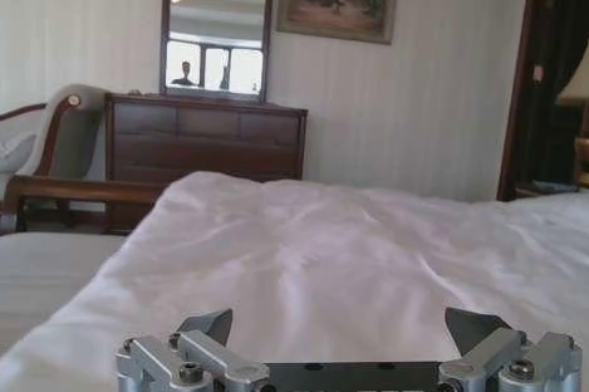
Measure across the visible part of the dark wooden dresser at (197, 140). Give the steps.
Actual span ≈ 112.6 cm
Edges: (107, 138), (304, 143)
Span in pixels = √((304 - 107)² + (143 - 138)²) = 197 px
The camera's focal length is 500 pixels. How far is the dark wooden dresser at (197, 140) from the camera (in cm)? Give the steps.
Distance = focal length × actual span / span in pixels = 500 × 112.6 / 197 = 285.8 cm
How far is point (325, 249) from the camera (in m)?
0.770
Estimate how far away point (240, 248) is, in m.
0.761
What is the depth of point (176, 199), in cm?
107.8
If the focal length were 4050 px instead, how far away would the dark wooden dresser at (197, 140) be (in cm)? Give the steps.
Distance = focal length × actual span / span in pixels = 4050 × 112.6 / 197 = 2314.9 cm
